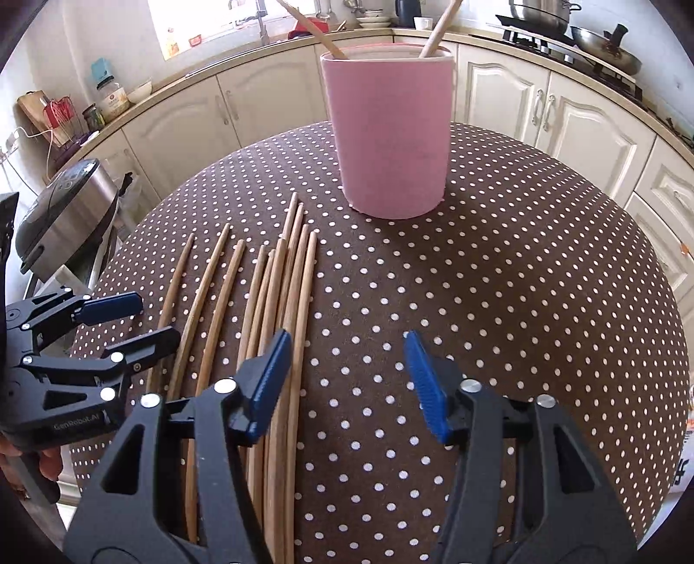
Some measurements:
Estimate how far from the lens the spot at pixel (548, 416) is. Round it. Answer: 2 in.
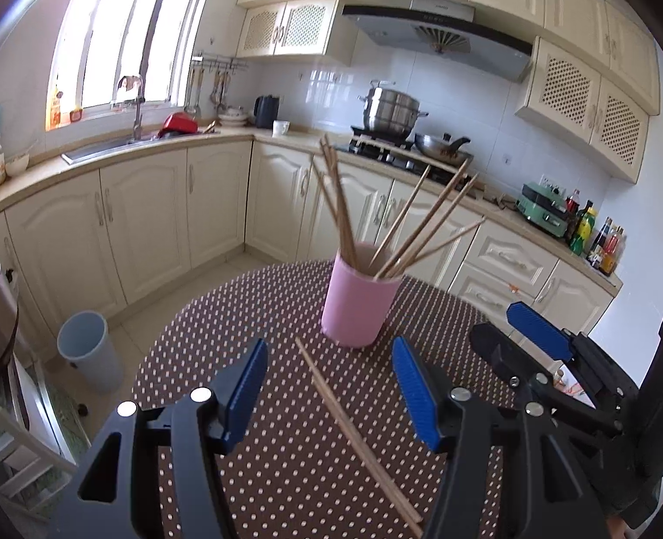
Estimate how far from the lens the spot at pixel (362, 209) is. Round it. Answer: 47 in.
